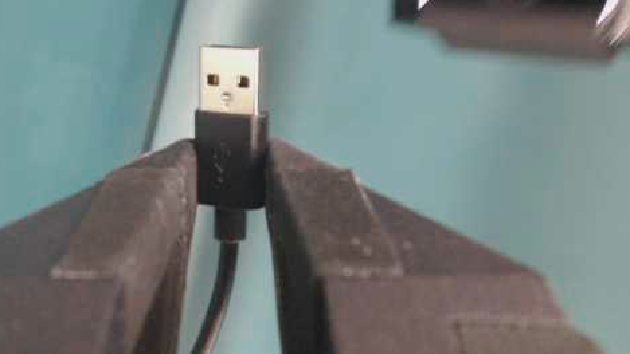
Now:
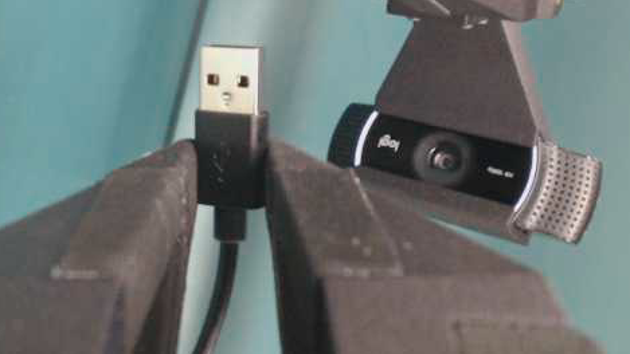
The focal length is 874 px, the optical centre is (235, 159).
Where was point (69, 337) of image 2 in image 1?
on the gripper
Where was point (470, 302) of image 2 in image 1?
on the gripper
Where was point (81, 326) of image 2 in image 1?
on the gripper
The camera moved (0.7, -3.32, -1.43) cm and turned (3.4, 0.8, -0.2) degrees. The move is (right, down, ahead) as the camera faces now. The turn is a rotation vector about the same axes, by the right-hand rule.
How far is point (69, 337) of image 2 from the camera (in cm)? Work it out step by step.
In image 1: it moves with the camera, so can't triangulate
Depth by eye ≈ 7.5 cm
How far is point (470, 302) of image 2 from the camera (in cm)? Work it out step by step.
In image 1: it moves with the camera, so can't triangulate
Depth by eye ≈ 7.9 cm
